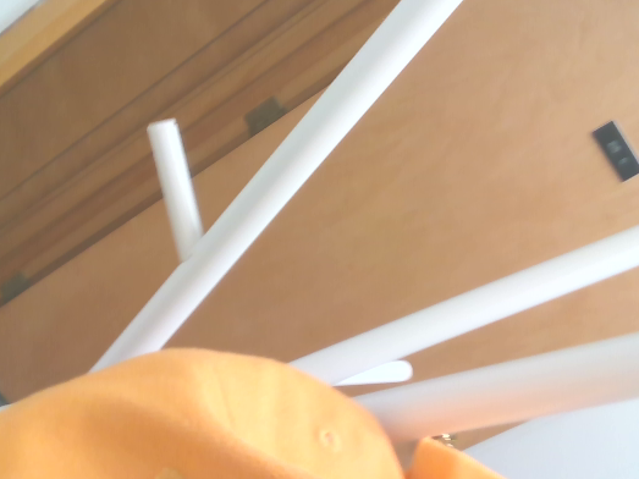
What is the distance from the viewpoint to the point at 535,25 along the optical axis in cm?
83.5

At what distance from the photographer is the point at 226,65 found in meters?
0.984

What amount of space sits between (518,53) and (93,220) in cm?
62.9

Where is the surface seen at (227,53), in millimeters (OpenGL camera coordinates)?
(-123, 250, -983)

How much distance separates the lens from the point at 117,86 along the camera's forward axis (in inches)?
40.55

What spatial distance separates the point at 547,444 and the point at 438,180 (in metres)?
0.376

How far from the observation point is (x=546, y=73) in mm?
844

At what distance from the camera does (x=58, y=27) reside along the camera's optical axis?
754mm

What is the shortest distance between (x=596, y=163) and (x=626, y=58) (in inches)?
4.70

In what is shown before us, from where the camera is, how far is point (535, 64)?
0.844 meters

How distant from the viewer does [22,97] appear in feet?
3.498

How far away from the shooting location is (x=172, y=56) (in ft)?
3.290

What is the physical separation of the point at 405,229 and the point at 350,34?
25.8 centimetres

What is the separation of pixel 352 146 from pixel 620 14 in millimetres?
331

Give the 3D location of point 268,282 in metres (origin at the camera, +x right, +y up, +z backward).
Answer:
(-0.068, -0.057, -0.975)

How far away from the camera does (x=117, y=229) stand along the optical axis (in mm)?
1053

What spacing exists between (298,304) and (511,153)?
0.330 m

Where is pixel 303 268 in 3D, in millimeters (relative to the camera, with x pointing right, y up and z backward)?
(-21, -37, -959)
